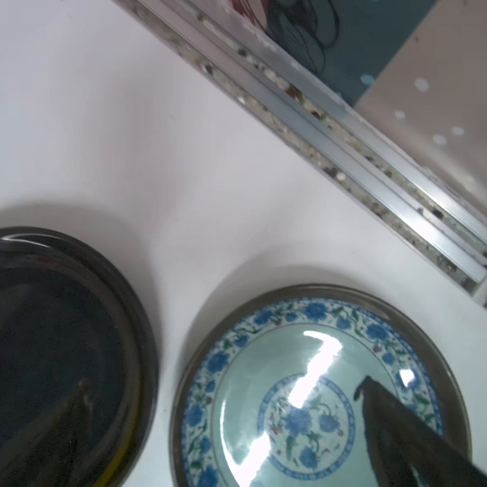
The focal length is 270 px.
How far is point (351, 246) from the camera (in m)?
0.160
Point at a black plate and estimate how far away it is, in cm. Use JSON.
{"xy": [19, 371], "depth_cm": 16.0}
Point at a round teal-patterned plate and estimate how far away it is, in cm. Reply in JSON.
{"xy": [268, 425], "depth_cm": 15.6}
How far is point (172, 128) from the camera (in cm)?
16.6
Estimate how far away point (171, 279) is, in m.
0.162
